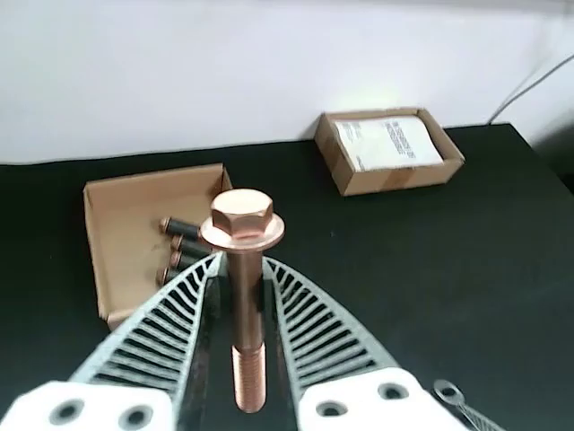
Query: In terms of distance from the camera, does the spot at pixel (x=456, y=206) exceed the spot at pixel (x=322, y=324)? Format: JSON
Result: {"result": true}
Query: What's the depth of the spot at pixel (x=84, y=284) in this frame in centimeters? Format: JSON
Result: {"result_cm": 48}
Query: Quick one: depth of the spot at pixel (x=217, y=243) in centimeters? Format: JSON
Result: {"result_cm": 11}
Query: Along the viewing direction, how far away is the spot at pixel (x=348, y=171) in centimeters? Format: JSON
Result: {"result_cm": 63}
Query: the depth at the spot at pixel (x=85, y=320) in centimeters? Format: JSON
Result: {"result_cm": 46}
